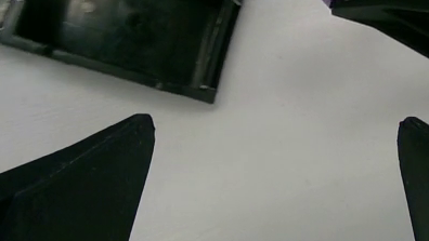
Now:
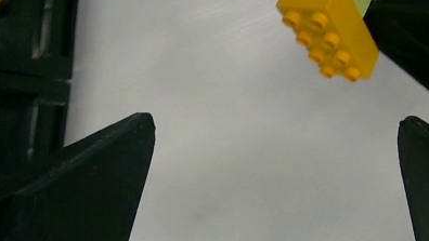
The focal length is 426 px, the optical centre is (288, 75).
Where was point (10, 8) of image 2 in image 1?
out of view
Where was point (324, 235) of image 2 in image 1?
[393, 160]
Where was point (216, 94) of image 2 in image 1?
[333, 30]
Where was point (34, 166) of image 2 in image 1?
on the gripper
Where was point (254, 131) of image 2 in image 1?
[355, 64]
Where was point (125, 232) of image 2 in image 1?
on the gripper
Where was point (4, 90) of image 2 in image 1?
out of view
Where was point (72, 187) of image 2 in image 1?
on the gripper
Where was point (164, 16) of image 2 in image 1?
out of view
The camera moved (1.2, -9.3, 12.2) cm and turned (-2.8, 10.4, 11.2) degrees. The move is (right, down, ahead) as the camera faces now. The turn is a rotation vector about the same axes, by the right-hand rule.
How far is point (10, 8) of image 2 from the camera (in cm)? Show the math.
Match in image 1: out of view, so can't triangulate
Estimated depth: about 29.7 cm
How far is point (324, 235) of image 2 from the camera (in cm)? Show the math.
Match in image 1: (393, 160)
Lens distortion: small
Corrected for the turn = (393, 160) rotated by (2.8, -10.4, -11.2) degrees = (325, 123)
Parallax in y = 123 - 235 = -112 px
Pixels from centre = 123 - 75 = 48 px
Depth = (focal length * move down - pixels from centre * move ahead) / parallax = (426 * (-9.3) - 48 * 12.2) / (-112) = (-3961.8 - 585.6) / (-112) = -4547.4 / (-112) = 40.6 cm
